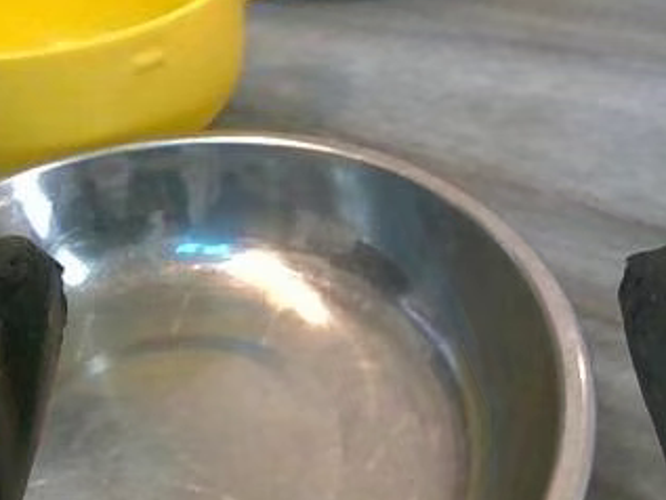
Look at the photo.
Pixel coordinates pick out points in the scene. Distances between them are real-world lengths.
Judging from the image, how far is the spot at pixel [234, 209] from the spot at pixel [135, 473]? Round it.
3 in

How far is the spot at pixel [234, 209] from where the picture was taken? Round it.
9 in

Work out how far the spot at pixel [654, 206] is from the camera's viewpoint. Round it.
9 in

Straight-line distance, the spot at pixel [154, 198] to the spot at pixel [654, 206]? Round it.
5 in

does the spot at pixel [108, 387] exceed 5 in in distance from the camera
yes

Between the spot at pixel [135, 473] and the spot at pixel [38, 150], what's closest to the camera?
the spot at pixel [135, 473]

